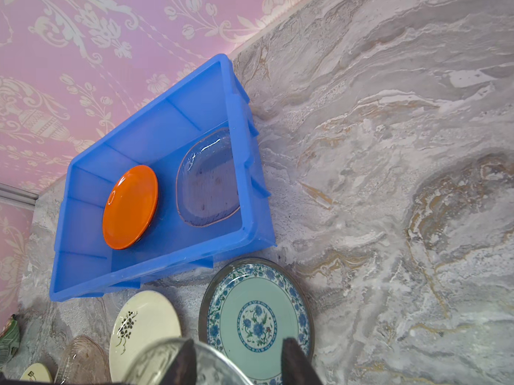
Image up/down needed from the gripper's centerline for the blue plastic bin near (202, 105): Up
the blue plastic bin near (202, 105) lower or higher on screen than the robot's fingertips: Higher
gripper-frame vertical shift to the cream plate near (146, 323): Down: 0.238 m
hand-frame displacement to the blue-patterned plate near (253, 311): Right: 0.023 m, then down: 0.157 m, then forward: 0.163 m
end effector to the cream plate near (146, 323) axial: 0.216 m
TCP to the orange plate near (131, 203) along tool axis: 0.366 m
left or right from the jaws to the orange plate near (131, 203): Left
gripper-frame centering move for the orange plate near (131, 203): Left: 0.195 m, then down: 0.109 m
